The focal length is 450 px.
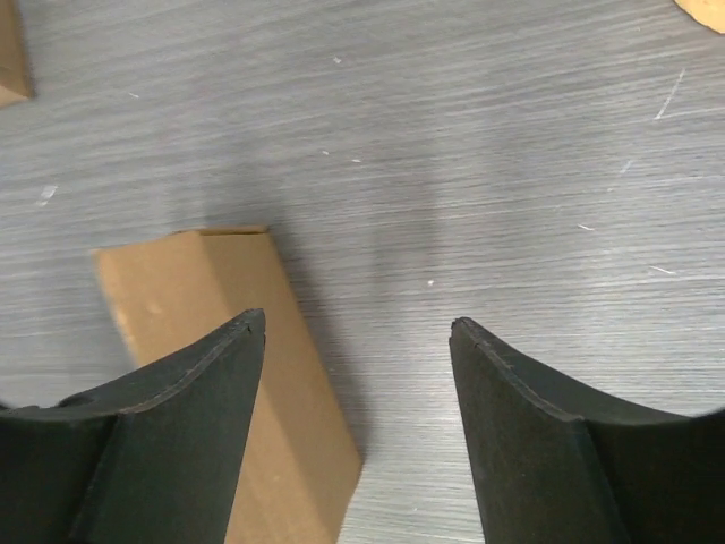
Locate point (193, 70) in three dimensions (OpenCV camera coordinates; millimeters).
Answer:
(-119, -139, 305)

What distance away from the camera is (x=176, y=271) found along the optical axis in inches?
8.19

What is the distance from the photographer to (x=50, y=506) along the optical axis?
54 millimetres

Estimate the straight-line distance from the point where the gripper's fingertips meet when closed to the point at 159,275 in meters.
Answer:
0.103

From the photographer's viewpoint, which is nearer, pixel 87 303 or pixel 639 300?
pixel 639 300

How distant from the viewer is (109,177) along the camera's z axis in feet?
1.090

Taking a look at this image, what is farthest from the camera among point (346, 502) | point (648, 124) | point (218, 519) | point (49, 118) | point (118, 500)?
point (49, 118)

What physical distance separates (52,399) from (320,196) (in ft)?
0.960

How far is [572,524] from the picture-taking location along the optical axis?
0.069m

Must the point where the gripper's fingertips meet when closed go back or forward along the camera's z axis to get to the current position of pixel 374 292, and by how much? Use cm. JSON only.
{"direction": "forward", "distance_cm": 14.2}

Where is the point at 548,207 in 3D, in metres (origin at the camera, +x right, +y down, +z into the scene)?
(0.108, -0.037, 0.259)

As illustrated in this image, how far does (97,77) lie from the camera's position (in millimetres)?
325

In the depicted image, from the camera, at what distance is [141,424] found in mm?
68

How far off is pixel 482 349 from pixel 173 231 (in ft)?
0.904

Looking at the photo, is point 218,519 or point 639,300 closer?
point 218,519

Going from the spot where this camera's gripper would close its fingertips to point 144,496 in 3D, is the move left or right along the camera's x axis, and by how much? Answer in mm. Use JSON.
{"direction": "left", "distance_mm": 32}

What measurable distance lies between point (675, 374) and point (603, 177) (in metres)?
0.121

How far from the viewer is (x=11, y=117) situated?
34.8 cm

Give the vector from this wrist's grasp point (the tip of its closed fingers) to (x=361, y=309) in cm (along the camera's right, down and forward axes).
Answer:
(0.1, 0.7, 14.5)

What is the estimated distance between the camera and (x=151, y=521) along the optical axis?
0.075 meters

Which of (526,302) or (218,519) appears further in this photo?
(526,302)

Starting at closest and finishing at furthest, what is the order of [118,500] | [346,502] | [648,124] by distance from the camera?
[118,500], [648,124], [346,502]

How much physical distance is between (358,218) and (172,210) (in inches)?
5.52

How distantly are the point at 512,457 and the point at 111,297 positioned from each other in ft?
0.528

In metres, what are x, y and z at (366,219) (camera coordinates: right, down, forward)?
(0.001, -0.034, 0.287)

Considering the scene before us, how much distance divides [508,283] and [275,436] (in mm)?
160

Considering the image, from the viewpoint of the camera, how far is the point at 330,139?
0.287 metres
